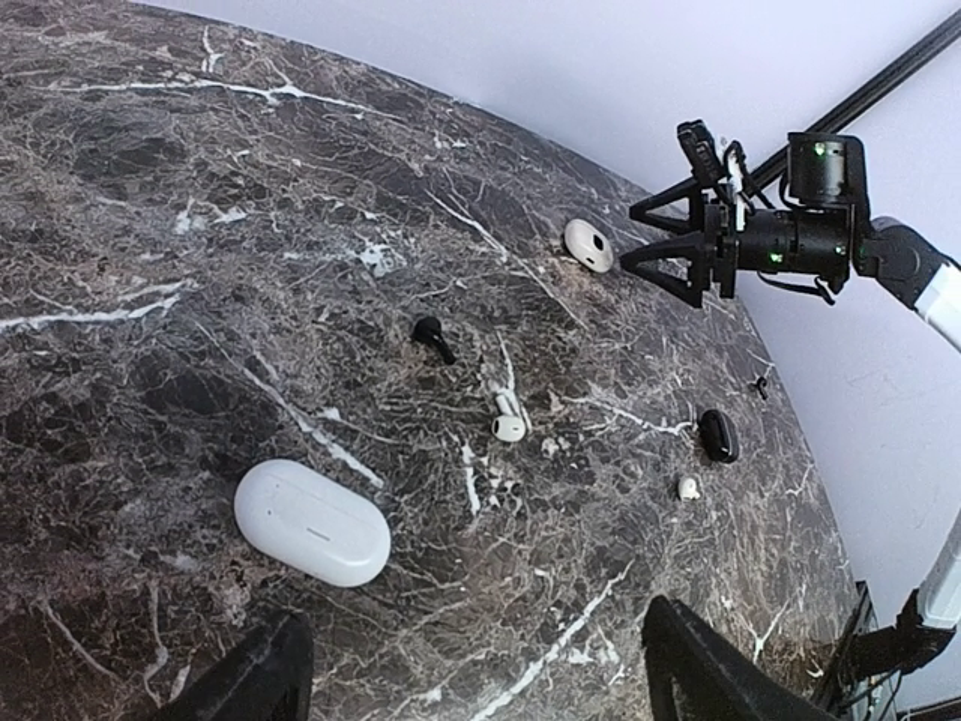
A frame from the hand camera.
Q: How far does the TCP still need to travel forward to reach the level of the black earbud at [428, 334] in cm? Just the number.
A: 20.7
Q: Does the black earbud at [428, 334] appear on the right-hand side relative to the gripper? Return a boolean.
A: False
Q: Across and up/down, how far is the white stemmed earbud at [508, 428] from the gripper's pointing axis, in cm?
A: right by 1.9 and down by 6.5
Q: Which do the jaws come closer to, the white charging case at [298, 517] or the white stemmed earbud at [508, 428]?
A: white charging case
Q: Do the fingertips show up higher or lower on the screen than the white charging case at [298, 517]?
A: Lower
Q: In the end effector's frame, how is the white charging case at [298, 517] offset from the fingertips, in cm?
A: left by 6.7, down by 3.9 and forward by 7.8
